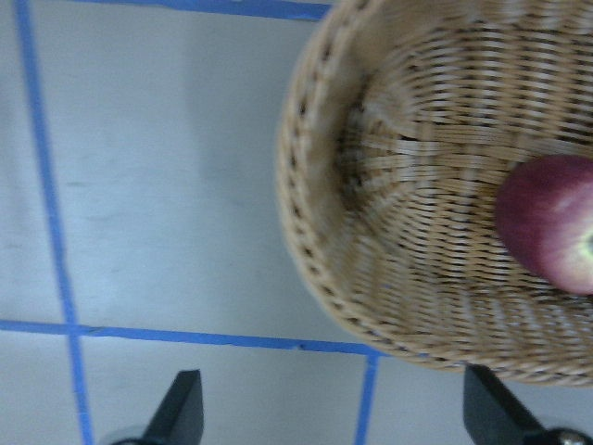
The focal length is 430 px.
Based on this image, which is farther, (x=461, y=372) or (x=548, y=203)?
(x=461, y=372)

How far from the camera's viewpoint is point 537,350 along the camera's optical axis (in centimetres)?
27.2

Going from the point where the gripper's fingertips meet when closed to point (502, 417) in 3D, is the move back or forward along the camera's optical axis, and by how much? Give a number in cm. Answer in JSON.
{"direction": "back", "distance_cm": 4.3}

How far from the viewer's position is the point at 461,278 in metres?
0.31

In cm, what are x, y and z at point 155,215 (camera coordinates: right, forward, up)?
(-10.0, 30.1, 0.5)

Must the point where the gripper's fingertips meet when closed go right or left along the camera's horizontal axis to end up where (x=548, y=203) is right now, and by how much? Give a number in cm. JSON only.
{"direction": "right", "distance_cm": 12.3}

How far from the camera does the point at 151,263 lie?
1.031 ft

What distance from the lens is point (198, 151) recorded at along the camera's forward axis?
285mm

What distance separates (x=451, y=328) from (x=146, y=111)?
0.786 ft

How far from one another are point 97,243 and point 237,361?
0.459 feet

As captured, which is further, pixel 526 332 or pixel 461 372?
pixel 526 332

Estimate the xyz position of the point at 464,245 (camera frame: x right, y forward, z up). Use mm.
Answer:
(116, 301, -16)

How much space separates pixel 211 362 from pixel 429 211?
0.20 meters

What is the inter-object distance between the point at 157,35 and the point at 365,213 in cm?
17.3

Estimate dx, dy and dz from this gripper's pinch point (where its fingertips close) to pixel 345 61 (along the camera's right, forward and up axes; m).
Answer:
(0.011, 0.054, 0.138)

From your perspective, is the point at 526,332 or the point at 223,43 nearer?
the point at 223,43

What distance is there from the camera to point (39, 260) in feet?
1.03

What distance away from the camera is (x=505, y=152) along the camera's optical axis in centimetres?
27.8

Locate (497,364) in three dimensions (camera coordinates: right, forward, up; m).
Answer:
(0.120, 0.260, -0.086)

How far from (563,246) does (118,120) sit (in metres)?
0.27

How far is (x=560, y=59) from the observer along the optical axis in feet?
0.86

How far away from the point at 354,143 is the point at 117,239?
0.589 ft

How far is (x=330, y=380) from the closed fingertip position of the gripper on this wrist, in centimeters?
20.5

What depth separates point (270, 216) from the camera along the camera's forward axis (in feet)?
0.99

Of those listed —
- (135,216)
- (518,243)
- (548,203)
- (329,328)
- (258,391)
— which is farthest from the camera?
(258,391)

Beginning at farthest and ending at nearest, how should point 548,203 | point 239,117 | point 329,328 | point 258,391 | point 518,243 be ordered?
point 258,391 > point 329,328 > point 239,117 > point 518,243 > point 548,203

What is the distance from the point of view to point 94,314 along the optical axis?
33.0 centimetres
